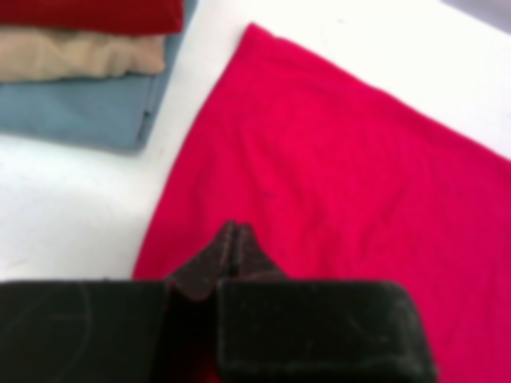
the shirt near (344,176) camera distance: 11 inches.
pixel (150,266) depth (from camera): 10 inches.
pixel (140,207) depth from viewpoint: 10 inches.
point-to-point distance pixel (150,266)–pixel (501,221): 13 inches.
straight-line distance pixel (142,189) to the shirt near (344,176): 7 inches.
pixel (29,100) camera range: 9 inches.
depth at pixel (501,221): 12 inches.
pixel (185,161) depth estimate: 11 inches.
